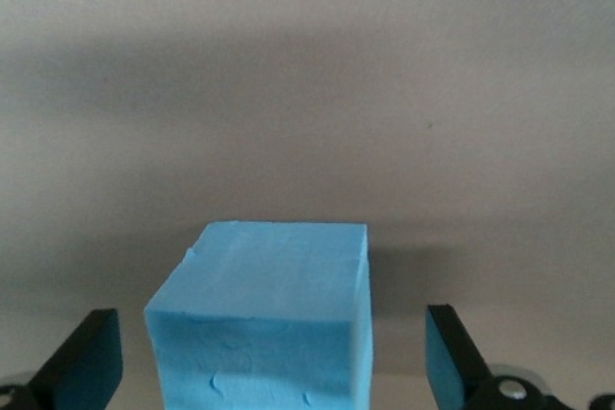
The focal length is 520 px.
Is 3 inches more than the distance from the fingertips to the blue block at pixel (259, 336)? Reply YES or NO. YES
